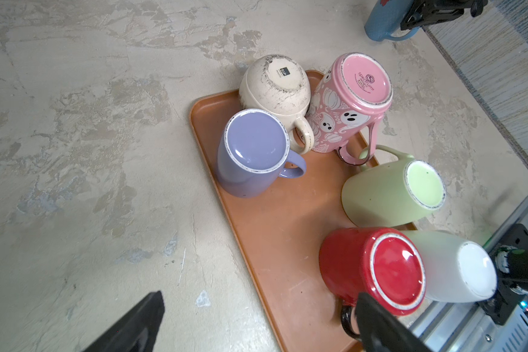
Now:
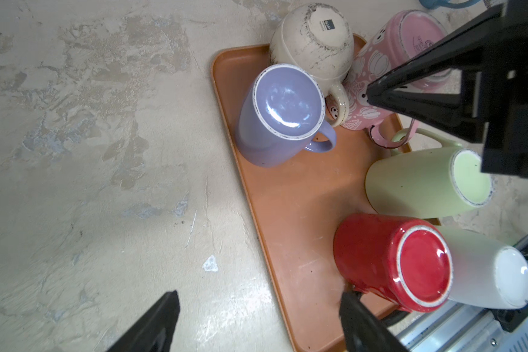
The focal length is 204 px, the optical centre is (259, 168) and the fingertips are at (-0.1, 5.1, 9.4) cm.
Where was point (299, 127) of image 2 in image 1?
[267, 161]
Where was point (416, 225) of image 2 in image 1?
[384, 233]
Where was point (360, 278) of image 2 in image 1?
[346, 292]
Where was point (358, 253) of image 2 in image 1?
[340, 268]
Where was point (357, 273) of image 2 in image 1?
[342, 287]
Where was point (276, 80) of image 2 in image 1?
[244, 124]
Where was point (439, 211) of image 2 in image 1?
[405, 217]
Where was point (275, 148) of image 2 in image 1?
[251, 180]
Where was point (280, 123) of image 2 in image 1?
[251, 160]
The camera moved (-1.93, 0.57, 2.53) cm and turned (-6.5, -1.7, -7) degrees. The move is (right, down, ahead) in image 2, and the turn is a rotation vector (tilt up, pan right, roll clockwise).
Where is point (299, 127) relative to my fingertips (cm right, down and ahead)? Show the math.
In image 1: (267, 161)
Lens distortion: small
Corrected for the turn = (267, 161) rotated by (6.5, 1.7, 7) degrees = (275, 139)
Disparity in x = 275 - 299 = -24 px
Pixels from centre = 275 - 259 = 16 px
Depth = (focal length * move right - pixels from centre * move ahead) / disparity = (204 * (-1.93) - 16 * 2.53) / (-24) = (-393.72 - 40.48) / (-24) = -434.2 / (-24) = 18.1 cm
Right of the camera ~ 3.5 cm
Down from the camera ~ -3.4 cm
From the fingertips = (right, down, depth) - fingertips = (3.5, -3.4, 18.1) - (-0.1, 5.1, 9.4) = (3.6, -8.5, 8.7) cm
Would the fingertips close on that exact spot? no
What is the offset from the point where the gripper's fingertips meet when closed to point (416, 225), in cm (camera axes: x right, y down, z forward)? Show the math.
In image 1: (384, 233)
Lens distortion: small
Corrected for the turn = (384, 233) rotated by (6.5, 1.7, 7) degrees = (381, 224)
Disparity in x = 381 - 416 = -35 px
Pixels from centre = 381 - 259 = 122 px
Depth = (focal length * move right - pixels from centre * move ahead) / disparity = (204 * (-1.93) - 122 * 2.53) / (-35) = (-393.72 - 308.66) / (-35) = -702.38 / (-35) = 20.1 cm
Right of the camera ~ 15.6 cm
Down from the camera ~ 5.3 cm
From the fingertips = (right, down, depth) - fingertips = (15.6, 5.3, 20.1) - (-0.1, 5.1, 9.4) = (15.7, 0.2, 10.7) cm
Would the fingertips close on that exact spot? no
